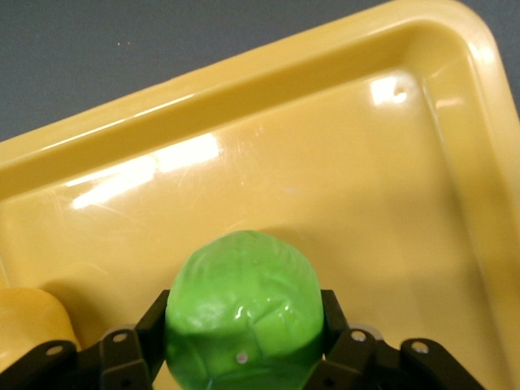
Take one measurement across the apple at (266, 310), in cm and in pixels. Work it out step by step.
Physical size ≈ 6.1 cm
Edges: (166, 310), (323, 310)
Apparent size = 323 − 166 = 157 px
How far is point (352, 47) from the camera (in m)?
0.158
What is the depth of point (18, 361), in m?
0.099
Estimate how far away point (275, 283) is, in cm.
11.5
